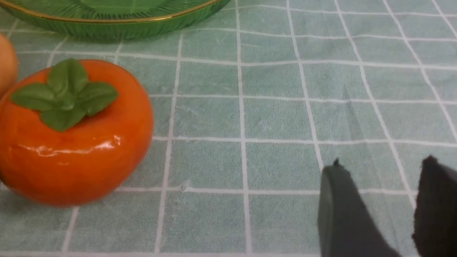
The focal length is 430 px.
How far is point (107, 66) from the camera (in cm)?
25.8
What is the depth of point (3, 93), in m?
0.28
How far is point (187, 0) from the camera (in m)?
0.41
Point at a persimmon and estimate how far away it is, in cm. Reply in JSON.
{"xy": [70, 131], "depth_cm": 21.3}
